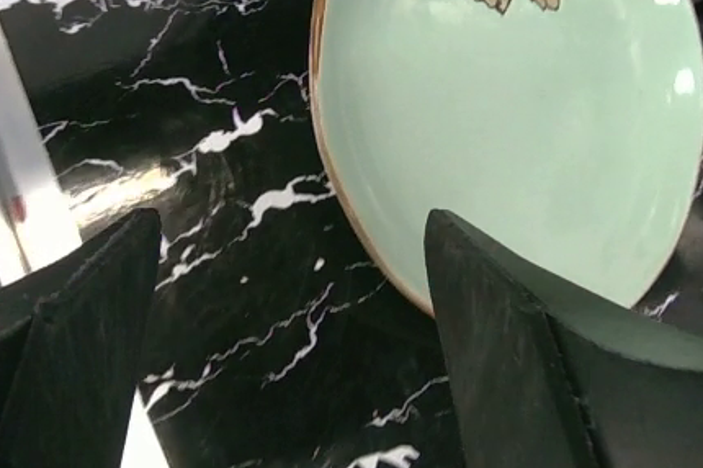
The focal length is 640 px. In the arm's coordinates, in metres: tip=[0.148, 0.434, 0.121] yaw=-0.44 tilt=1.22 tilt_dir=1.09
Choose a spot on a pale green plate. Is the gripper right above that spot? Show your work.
Pale green plate: pixel (510, 85)
Where the gripper would land: (257, 285)
Offset right in the image ~ 0.096 m
Offset up in the image ~ 0.074 m
Image right, in the arm's axes = (cos(yaw), sin(yaw)) = (cos(-0.44), sin(-0.44)) = (0.905, -0.426)
Image up, in the arm's axes = (-sin(yaw), cos(yaw)) = (0.426, 0.905)
Move = offset right * image right + offset up * image up = 0.096 * (0.905, -0.426) + 0.074 * (0.426, 0.905) = (0.118, 0.026) m
Goal = tip + move = (0.148, 0.434) + (0.118, 0.026) = (0.266, 0.460) m
Length of the move = sqrt(0.118**2 + 0.026**2) = 0.121 m
Lined up (within 0.02 m)? 0.121 >= 0.02, so no
